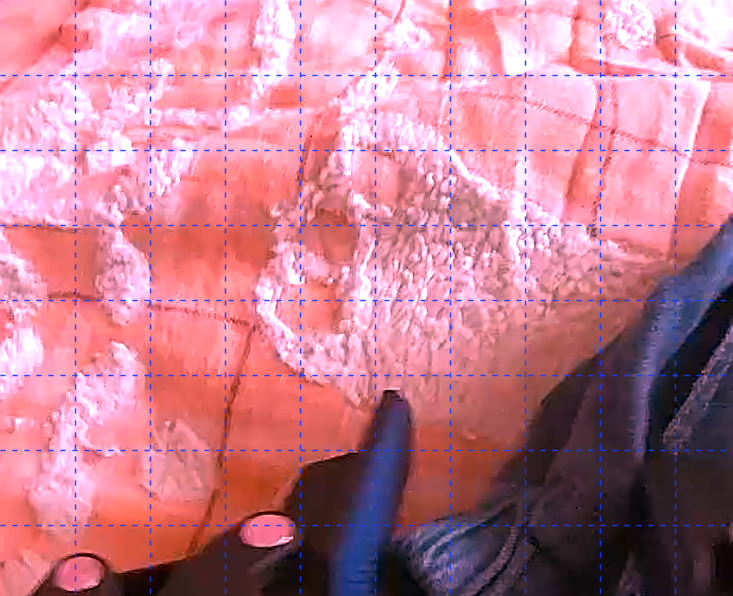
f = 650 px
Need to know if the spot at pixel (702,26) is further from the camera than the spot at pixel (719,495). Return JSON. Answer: {"result": true}
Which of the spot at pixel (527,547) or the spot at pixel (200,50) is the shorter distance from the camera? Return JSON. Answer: {"result": "spot at pixel (527,547)"}
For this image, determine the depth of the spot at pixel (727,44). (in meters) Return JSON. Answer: {"result_m": 0.207}
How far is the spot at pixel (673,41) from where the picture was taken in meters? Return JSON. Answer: {"result_m": 0.204}
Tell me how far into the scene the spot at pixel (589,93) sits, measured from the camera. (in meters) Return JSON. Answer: {"result_m": 0.171}
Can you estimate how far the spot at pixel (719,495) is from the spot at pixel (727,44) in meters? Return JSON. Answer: {"result_m": 0.202}
